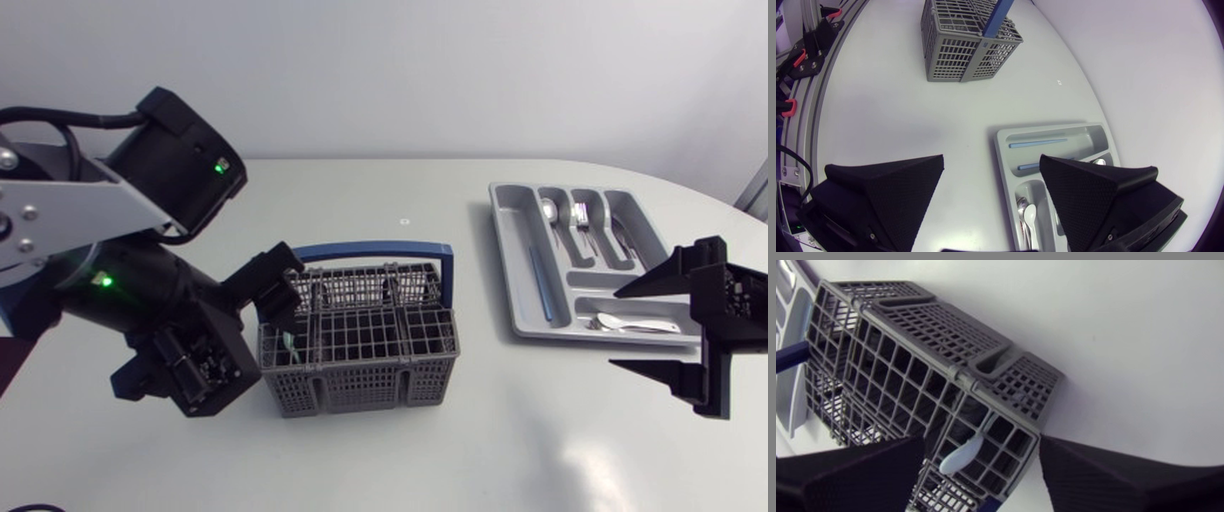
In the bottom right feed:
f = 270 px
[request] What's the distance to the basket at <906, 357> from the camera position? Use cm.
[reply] About 17.5 cm.
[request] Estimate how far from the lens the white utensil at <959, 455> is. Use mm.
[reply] About 148 mm.
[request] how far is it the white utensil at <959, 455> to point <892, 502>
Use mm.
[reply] Roughly 66 mm in a straight line.
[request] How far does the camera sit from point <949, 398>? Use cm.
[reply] The camera is 16.9 cm from point <949, 398>.
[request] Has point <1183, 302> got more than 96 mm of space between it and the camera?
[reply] yes
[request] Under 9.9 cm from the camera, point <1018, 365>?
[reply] no
